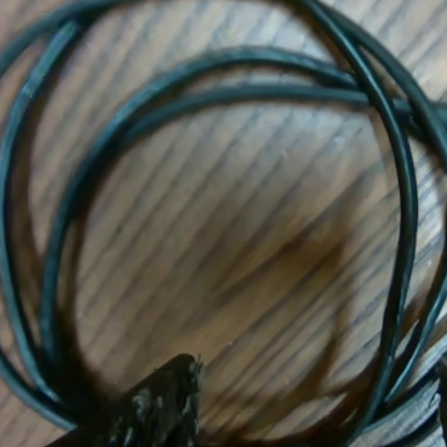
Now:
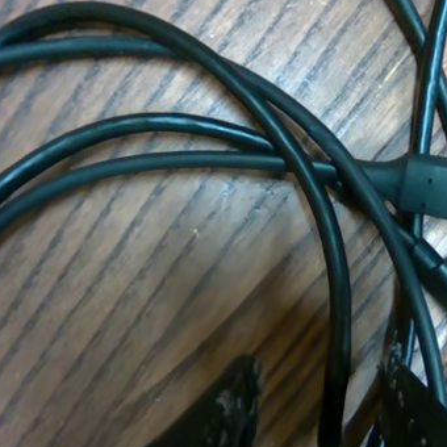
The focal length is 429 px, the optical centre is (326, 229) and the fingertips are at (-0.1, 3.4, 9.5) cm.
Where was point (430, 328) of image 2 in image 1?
out of view
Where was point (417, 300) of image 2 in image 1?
out of view
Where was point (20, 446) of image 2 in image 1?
[140, 314]
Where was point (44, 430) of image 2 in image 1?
[158, 305]
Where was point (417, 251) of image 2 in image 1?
out of view
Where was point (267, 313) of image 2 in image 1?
[339, 225]
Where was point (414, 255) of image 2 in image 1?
out of view
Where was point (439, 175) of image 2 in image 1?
out of view
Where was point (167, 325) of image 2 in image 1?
[256, 229]
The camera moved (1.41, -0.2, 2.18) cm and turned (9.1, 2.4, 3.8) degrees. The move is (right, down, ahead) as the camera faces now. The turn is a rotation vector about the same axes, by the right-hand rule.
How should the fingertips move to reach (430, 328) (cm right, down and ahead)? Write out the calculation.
In image 1: out of view, so can't triangulate
Depth by eye ≈ 10.3 cm
Right of the camera = (x - centre x) · depth / focal length = (430 - 326) · 10.3 / 429 = 2.5 cm
Down from the camera = (y - centre y) · depth / focal length = (328 - 229) · 10.3 / 429 = 2.4 cm
Offset = (right, down, depth) - fingertips = (2.5, 2.4, 10.3) - (-0.1, 3.4, 9.5) = (2.6, -1.0, 0.8) cm
Would the fingertips close on that exact spot? maybe
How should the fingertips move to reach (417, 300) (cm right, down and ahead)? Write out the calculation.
In image 1: out of view, so can't triangulate
Depth by eye ≈ 10.2 cm
Right of the camera = (x - centre x) · depth / focal length = (417 - 326) · 10.2 / 429 = 2.2 cm
Down from the camera = (y - centre y) · depth / focal length = (300 - 229) · 10.2 / 429 = 1.7 cm
Offset = (right, down, depth) - fingertips = (2.2, 1.7, 10.2) - (-0.1, 3.4, 9.5) = (2.3, -1.7, 0.7) cm
Would the fingertips close on that exact spot? maybe
